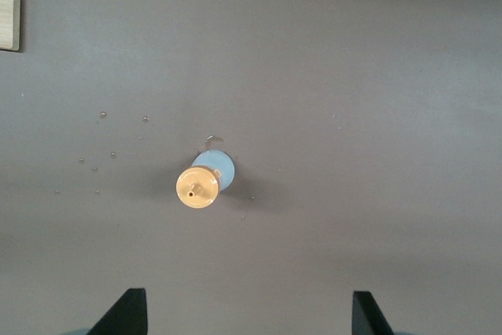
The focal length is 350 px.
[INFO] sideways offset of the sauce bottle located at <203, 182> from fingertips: Left: 0.077 metres.
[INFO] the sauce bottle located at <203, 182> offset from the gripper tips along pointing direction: 0.284 metres.
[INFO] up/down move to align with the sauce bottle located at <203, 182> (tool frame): Up: 0.011 metres.
